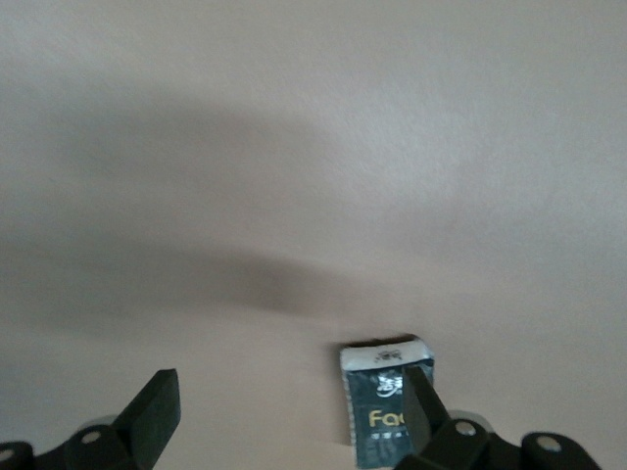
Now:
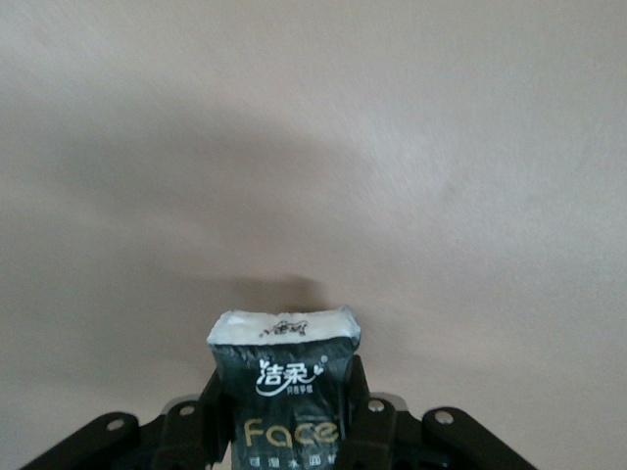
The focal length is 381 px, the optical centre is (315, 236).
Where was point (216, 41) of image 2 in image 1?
[273, 126]
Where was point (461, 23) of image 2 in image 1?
[458, 99]
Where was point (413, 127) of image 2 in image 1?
[425, 179]
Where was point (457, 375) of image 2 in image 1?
[464, 358]
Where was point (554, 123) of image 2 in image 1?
[531, 168]
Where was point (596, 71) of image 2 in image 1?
[560, 128]
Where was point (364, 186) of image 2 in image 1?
[390, 225]
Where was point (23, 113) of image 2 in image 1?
[128, 189]
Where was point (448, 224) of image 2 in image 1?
[453, 248]
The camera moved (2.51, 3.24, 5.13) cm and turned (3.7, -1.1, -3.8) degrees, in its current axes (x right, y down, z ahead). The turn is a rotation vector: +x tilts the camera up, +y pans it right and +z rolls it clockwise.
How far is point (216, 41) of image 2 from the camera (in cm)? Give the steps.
In image 1: (273, 126)
Lens distortion: small
Without the rotation = (273, 126) rotated by (-3.7, 1.1, 3.8) degrees = (287, 150)
Parallax in y = 150 - 41 = 109 px
Pixels from centre = 150 - 236 = -86 px
Depth = (focal length * move down - pixels from centre * move ahead) / parallax = (381 * 3.24 - (-86) * 5.13) / 109 = (1234.44 - (-441.18)) / 109 = 1675.62 / 109 = 15.4 cm
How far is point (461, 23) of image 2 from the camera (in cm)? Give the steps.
In image 1: (458, 99)
Lens distortion: small
Without the rotation = (458, 99) rotated by (-3.7, 1.1, 3.8) degrees = (471, 135)
Parallax in y = 135 - 23 = 112 px
Pixels from centre = 135 - 236 = -101 px
Depth = (focal length * move down - pixels from centre * move ahead) / parallax = (381 * 3.24 - (-101) * 5.13) / 112 = (1234.44 - (-518.13)) / 112 = 1752.57 / 112 = 15.6 cm
